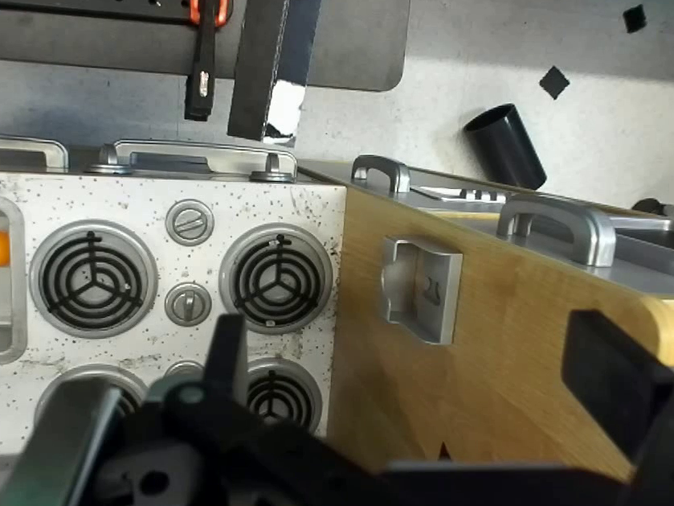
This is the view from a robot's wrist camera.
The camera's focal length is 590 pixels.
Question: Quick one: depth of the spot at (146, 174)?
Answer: 64.6cm.

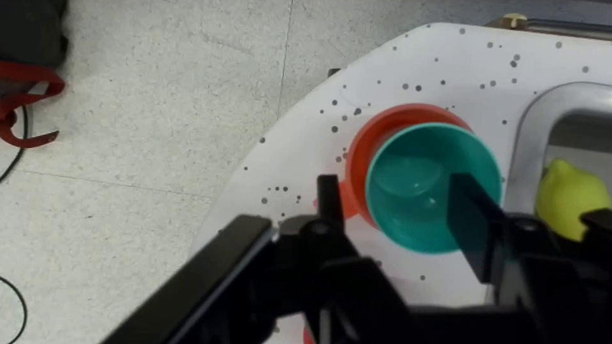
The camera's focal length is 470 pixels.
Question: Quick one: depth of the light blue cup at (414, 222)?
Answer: 20.3cm.

